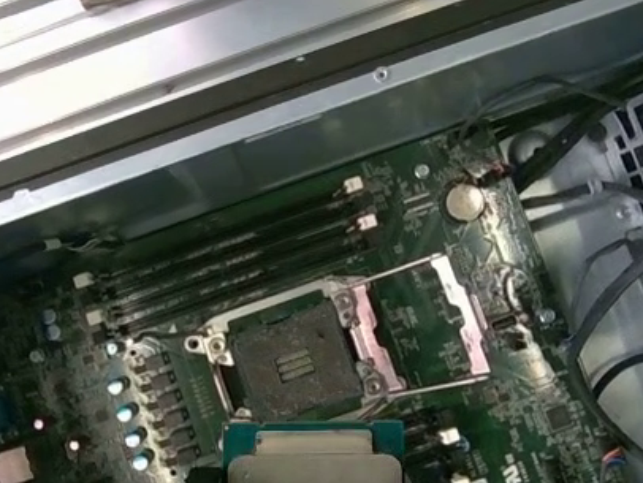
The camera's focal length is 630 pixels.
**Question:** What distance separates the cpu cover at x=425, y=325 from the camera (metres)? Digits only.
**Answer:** 0.34

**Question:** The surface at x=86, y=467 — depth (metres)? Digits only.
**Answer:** 0.32

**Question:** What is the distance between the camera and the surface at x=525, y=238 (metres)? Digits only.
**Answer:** 0.34

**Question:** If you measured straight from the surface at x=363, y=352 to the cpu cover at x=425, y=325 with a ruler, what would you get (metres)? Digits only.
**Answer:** 0.04

